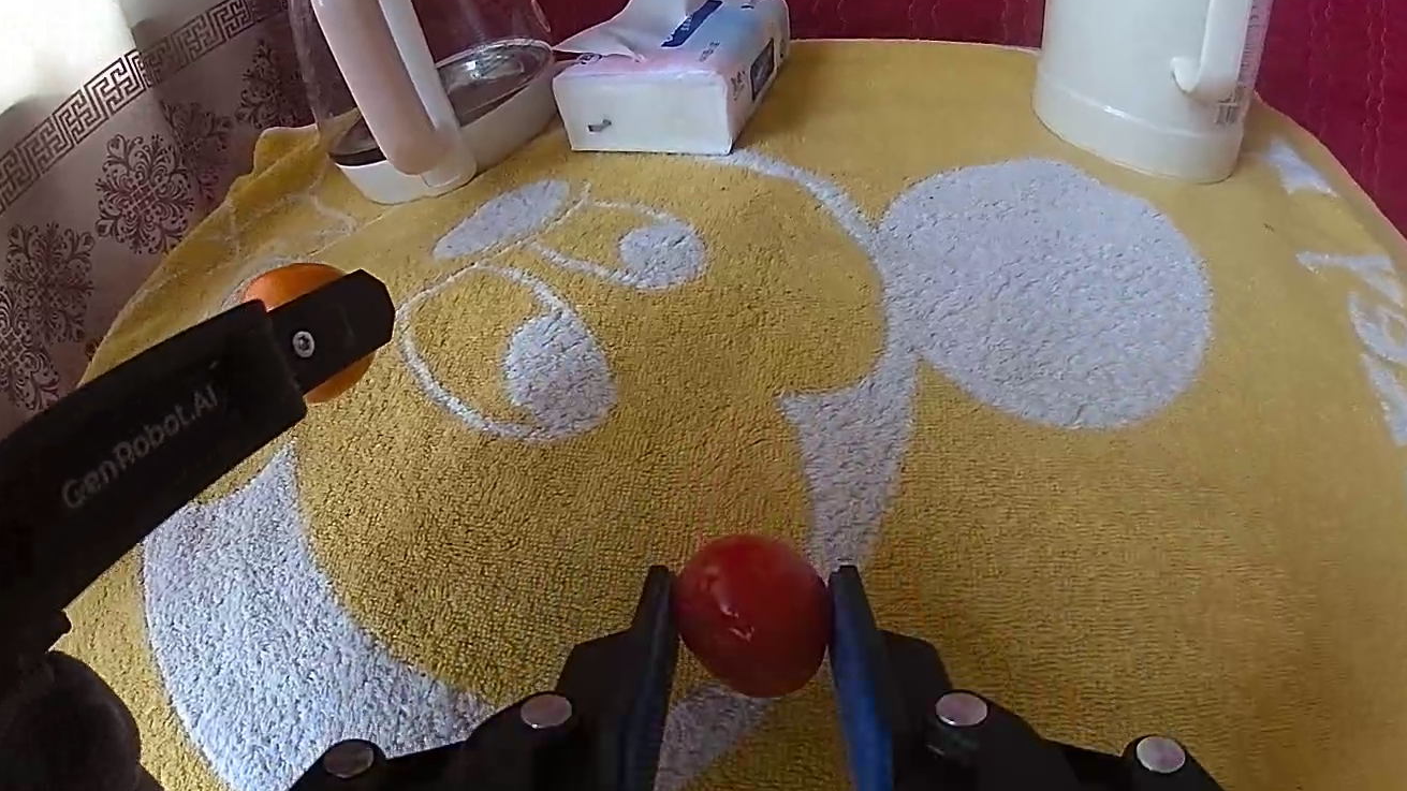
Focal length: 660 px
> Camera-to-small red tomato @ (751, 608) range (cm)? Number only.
10.5
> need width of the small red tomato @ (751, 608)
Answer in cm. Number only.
2.9
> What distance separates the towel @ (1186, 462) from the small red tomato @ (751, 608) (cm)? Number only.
14.5
